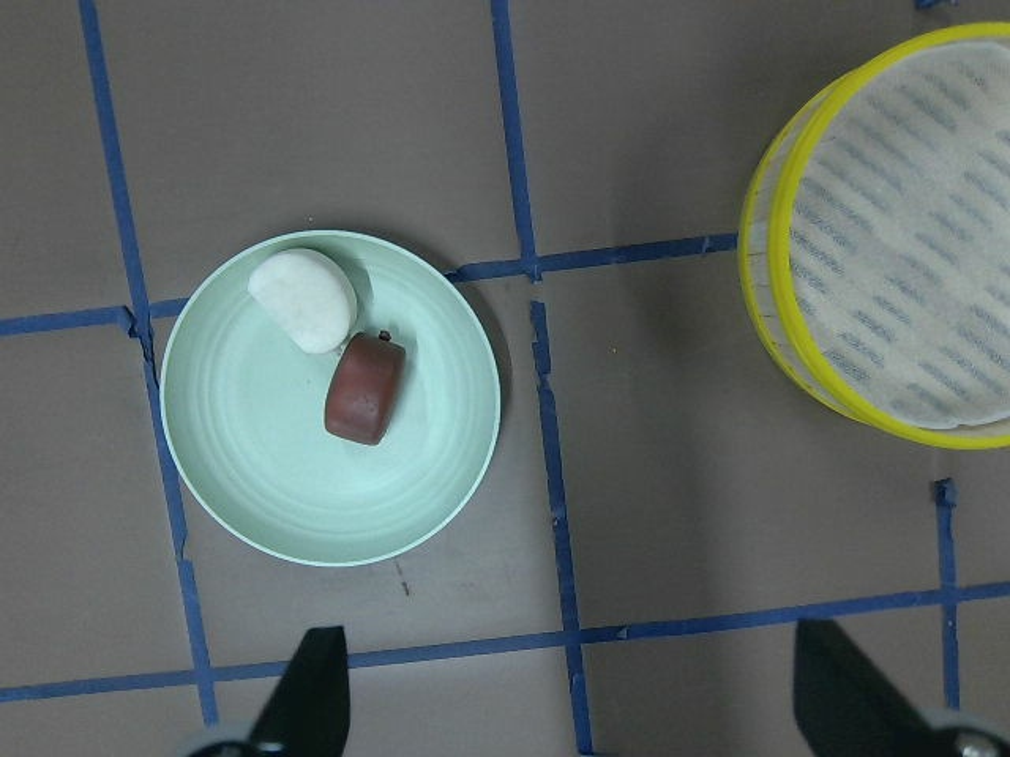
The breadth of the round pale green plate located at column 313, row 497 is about 7.8 in.
